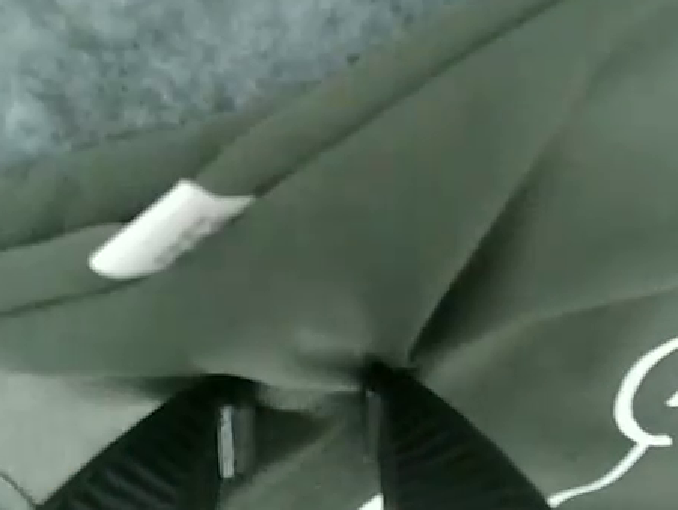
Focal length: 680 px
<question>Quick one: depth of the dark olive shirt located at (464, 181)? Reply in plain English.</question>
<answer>Maybe 112 mm.</answer>
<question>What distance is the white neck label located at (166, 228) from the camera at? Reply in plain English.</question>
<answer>Looks like 118 mm.</answer>
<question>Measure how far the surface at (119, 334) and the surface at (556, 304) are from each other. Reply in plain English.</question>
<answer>approx 78 mm</answer>
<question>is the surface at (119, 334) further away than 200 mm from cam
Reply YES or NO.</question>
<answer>NO</answer>
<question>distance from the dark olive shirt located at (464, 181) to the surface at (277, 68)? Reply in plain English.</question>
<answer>I get 36 mm.</answer>
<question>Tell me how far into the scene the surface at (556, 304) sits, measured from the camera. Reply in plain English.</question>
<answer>It's roughly 125 mm from the lens.</answer>
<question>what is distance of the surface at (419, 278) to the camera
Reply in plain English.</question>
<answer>The surface at (419, 278) sits about 119 mm away.</answer>
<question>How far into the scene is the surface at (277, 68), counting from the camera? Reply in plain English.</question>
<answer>115 mm or so.</answer>
